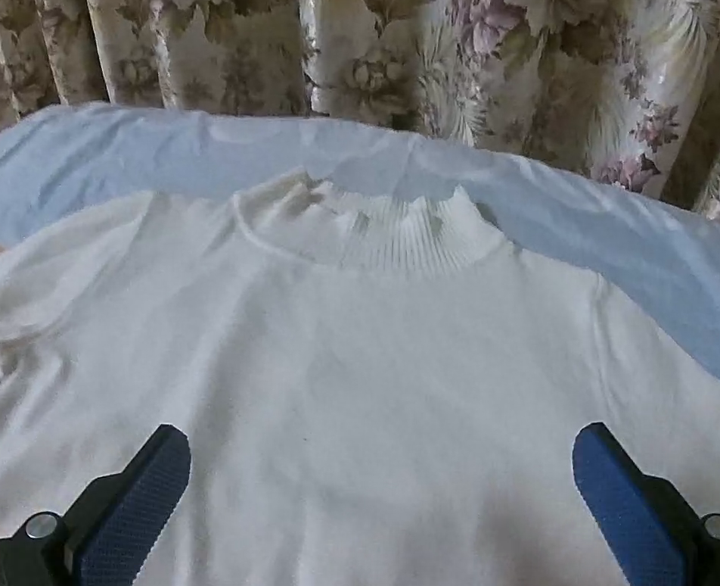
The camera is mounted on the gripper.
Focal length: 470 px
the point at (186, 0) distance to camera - 51 cm.
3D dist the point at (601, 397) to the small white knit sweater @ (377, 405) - 12 cm.
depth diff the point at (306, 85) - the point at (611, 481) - 53 cm.
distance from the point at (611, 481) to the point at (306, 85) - 64 cm.
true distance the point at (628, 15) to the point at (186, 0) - 56 cm.
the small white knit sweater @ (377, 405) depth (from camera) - 22 cm.
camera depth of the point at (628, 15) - 41 cm.
